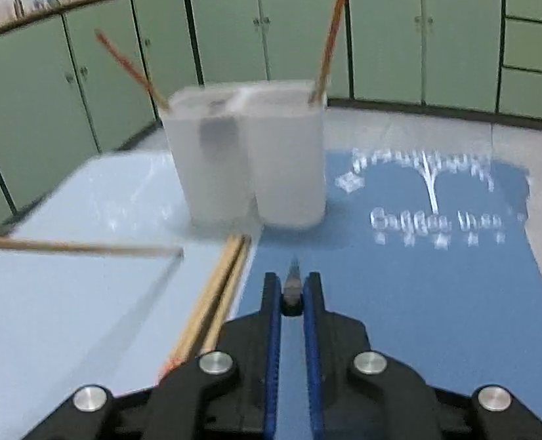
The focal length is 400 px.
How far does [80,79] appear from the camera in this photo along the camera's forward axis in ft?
5.00

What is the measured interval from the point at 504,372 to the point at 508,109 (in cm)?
177.0

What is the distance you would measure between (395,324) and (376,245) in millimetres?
92

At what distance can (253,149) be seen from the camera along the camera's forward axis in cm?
34.9

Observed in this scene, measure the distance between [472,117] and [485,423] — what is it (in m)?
1.97

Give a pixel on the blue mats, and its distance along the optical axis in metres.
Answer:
[428, 218], 0.373 metres

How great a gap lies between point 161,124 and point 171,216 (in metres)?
1.81

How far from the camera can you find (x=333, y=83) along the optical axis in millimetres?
1954

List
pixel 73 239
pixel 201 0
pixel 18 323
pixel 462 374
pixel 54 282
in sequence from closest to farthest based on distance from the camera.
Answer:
pixel 462 374, pixel 18 323, pixel 54 282, pixel 73 239, pixel 201 0

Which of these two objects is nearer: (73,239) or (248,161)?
(248,161)

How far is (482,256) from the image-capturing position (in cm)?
31.8

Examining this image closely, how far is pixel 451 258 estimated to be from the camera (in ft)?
1.06

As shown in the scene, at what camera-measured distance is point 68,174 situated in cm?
160.3

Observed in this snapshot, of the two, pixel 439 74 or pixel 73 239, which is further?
pixel 439 74

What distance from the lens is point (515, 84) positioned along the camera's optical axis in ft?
4.94

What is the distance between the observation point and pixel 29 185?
1449mm

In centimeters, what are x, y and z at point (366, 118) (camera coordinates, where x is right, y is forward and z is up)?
(46.2, 187.1, 49.1)

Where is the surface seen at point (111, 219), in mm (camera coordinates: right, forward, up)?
(-185, 442, -1)
